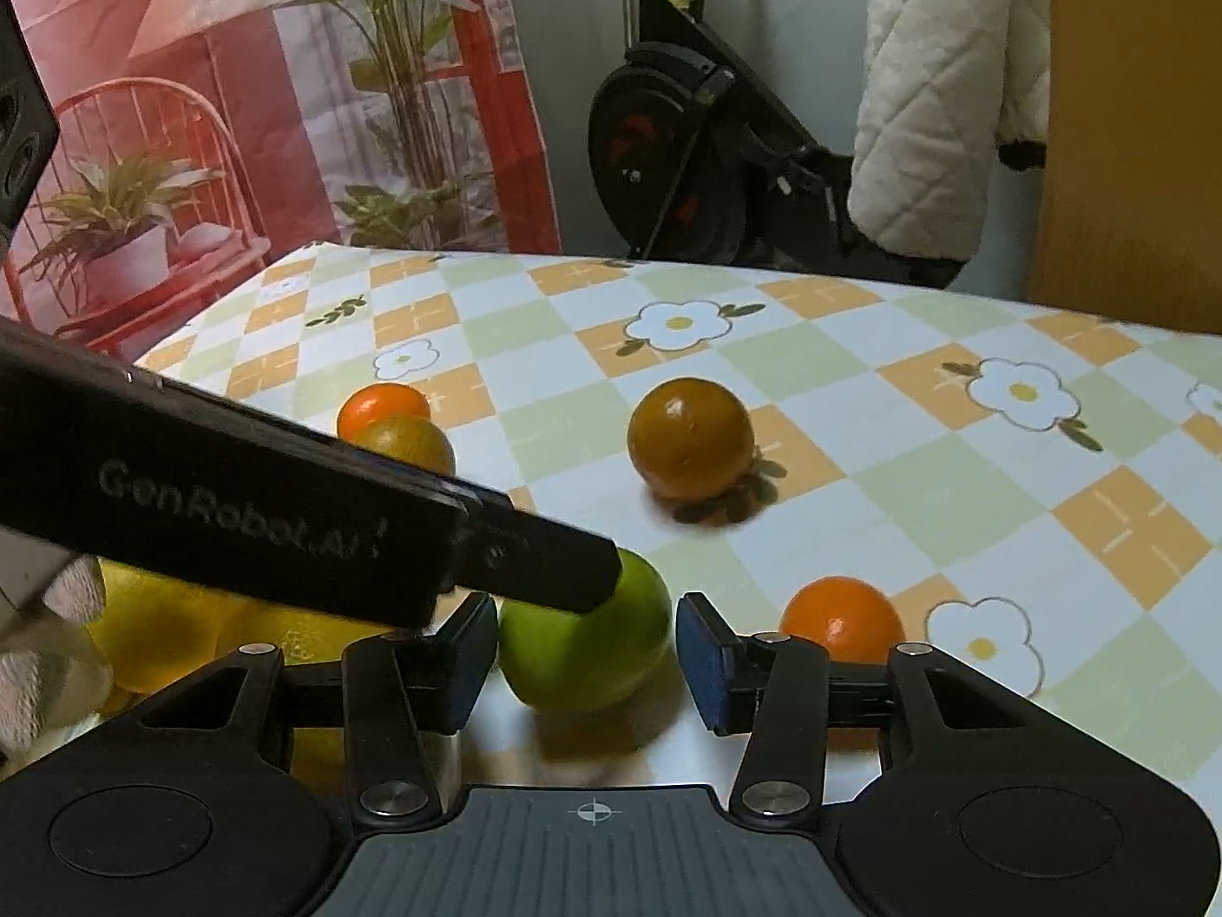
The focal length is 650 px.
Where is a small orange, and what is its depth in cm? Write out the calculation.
Position in the image: (377, 400)
Edge pixels: (337, 424), (422, 393)
Apparent size = √((422 − 337)² + (424 − 393)²) = 90 px
True size ≈ 4.0 cm
Distance = focal length × true size / apparent size = 650 × 4.0 / 90 = 28.9 cm
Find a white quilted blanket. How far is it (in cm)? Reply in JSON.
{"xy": [955, 82], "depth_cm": 47.8}
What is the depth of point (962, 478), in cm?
21.8
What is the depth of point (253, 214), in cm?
84.7
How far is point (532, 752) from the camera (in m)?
0.171
